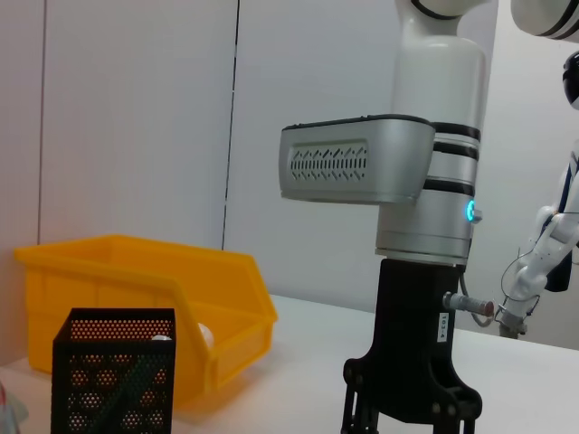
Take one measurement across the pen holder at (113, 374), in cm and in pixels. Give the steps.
Physical size ≈ 7.1 cm
Edge pixels: (53, 371), (174, 372)
Size in the image = √((174 − 53)² + (372 − 371)²) = 121 px
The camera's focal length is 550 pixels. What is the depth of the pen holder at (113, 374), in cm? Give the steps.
Distance = focal length × physical size / size in the image = 550 × 7.1 / 121 = 32.3 cm
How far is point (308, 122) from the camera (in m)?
0.918
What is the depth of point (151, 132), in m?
0.762
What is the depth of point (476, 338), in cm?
76.8
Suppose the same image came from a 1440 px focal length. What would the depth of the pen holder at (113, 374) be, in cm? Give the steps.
Distance = focal length × physical size / size in the image = 1440 × 7.1 / 121 = 84.5 cm
